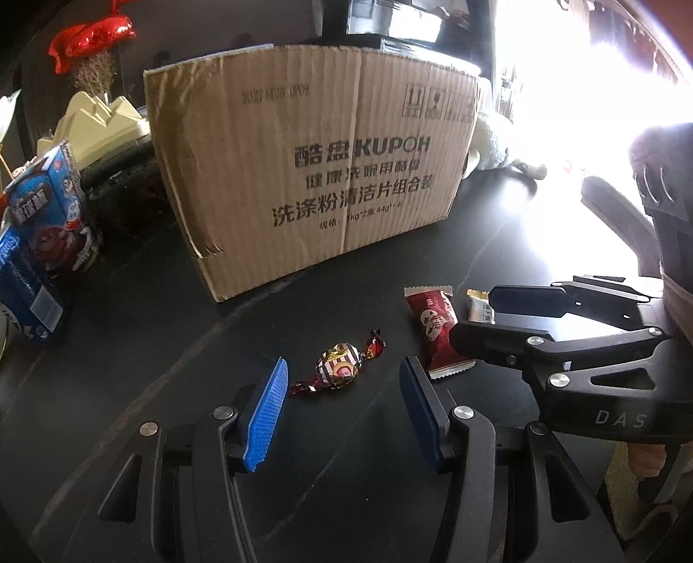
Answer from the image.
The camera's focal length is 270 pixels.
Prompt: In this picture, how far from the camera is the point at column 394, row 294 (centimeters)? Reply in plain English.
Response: The point at column 394, row 294 is at a depth of 19 centimeters.

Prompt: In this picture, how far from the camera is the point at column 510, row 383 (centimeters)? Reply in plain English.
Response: The point at column 510, row 383 is at a depth of 15 centimeters.

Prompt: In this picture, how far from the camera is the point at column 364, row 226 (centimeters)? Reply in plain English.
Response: The point at column 364, row 226 is at a depth of 20 centimeters.

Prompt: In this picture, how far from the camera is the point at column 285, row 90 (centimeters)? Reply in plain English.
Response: The point at column 285, row 90 is at a depth of 10 centimeters.

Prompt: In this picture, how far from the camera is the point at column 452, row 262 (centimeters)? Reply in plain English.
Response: The point at column 452, row 262 is at a depth of 22 centimeters.

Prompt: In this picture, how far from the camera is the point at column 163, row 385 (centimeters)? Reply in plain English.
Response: The point at column 163, row 385 is at a depth of 14 centimeters.

